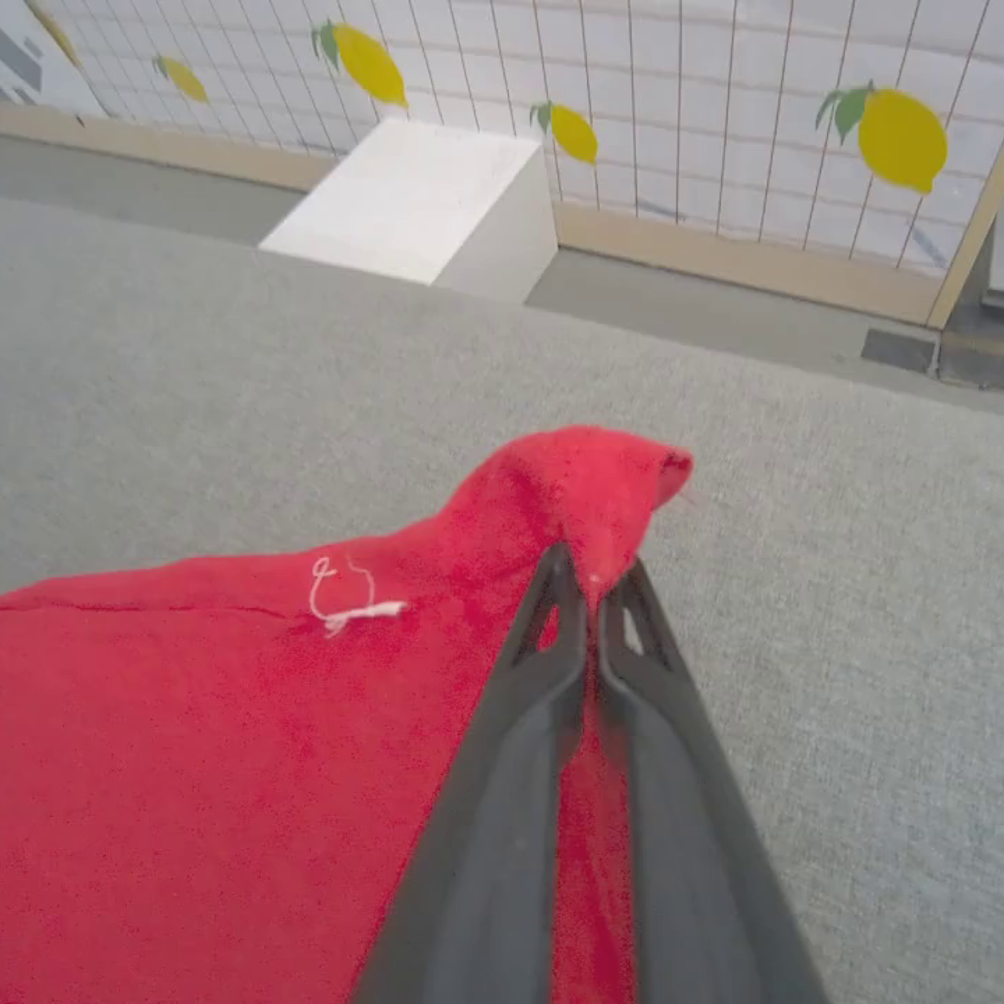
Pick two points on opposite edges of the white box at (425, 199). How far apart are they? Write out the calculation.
Physical span ≈ 27.5 cm
Edges: (324, 178), (555, 227)
Span in pixels = √((555 − 324)² + (227 − 178)²) = 236 px
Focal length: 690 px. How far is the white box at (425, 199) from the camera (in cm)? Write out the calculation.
Distance = focal length × physical span ÷ span in pixels = 690 × 27.5 ÷ 236 = 80.4 cm
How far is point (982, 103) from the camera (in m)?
0.563
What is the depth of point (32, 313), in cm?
35.6
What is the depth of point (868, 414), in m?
0.278
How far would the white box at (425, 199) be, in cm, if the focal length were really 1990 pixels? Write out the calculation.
Distance = focal length × physical span ÷ span in pixels = 1990 × 27.5 ÷ 236 = 231.9 cm
